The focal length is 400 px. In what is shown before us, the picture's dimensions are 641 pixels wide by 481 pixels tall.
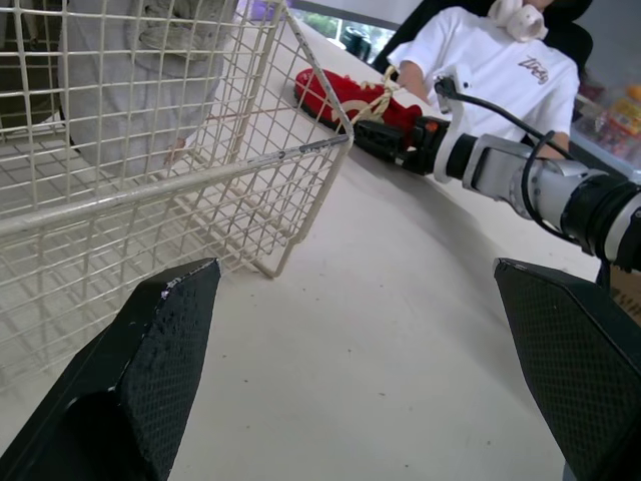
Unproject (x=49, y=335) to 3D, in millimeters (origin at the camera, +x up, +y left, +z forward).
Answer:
(-38, 109, 155)

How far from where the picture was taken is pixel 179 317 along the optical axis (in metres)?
0.073

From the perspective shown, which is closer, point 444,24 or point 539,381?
point 539,381

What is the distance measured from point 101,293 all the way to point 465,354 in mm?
211

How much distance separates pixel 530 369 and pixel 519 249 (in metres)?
0.367

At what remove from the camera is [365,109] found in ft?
1.275

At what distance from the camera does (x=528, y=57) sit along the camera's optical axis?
1.064 meters

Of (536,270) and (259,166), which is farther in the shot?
(259,166)

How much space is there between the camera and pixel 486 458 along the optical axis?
0.198 meters

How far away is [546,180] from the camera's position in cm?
32.1

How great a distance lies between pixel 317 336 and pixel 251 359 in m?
0.042

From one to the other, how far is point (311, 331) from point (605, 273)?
251 millimetres

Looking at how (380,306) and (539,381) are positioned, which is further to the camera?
(380,306)

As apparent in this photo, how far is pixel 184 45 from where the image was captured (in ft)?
0.556

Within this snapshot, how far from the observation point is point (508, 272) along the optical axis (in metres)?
0.097

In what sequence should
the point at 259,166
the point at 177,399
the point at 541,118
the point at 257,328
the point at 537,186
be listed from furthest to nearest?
the point at 541,118
the point at 537,186
the point at 257,328
the point at 259,166
the point at 177,399

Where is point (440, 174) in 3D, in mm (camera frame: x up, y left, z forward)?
(64, -113, 383)

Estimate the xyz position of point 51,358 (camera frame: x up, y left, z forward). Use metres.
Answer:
(-0.045, 0.105, 0.150)

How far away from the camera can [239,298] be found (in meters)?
0.211

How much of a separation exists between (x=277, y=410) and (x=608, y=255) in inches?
10.51

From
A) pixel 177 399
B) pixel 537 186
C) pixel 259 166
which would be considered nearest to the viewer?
pixel 177 399

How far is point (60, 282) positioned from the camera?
0.560ft

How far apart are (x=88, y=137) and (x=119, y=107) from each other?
20 millimetres
